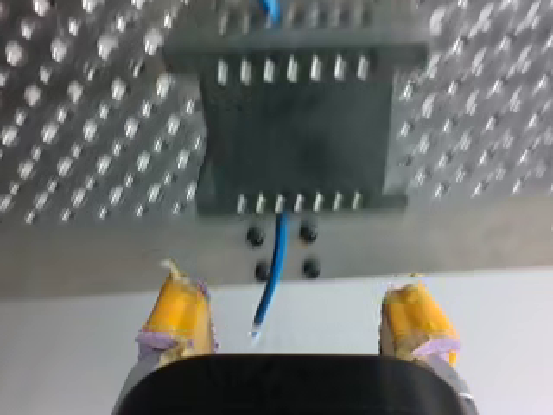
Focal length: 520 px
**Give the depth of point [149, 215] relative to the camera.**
28 centimeters or so.

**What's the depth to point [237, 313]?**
That's 34 centimeters.

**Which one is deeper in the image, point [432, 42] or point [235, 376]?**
My answer is point [432, 42].

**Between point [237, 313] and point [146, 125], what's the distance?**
~14 centimeters

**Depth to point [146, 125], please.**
25 centimeters, roughly.

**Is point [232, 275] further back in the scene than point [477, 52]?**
yes

